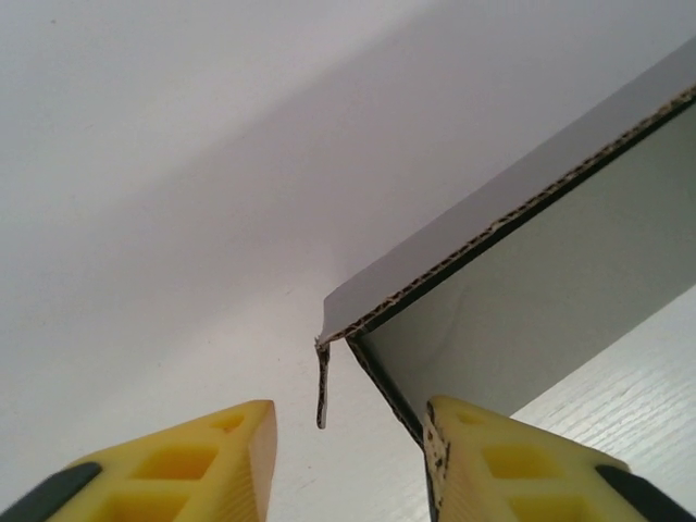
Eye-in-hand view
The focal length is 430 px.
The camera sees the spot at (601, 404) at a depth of 209 millimeters.
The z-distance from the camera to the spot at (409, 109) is 224 millimeters.
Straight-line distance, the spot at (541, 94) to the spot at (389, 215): 102 millimeters.
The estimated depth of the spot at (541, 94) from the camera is 221 millimeters.
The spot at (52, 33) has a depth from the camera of 238 millimeters.
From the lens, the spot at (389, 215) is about 221 millimeters away.
